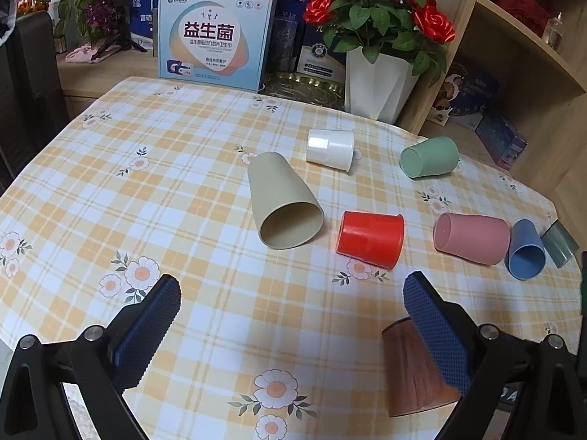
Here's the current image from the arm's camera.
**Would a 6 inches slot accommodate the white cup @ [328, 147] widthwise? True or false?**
true

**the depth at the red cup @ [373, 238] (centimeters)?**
28.0 centimeters

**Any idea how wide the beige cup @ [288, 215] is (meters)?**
0.063 meters

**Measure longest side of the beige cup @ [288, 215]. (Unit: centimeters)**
11.7 centimeters

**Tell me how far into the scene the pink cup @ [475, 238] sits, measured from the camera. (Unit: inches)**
12.2 inches

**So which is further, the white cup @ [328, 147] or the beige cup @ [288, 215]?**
the white cup

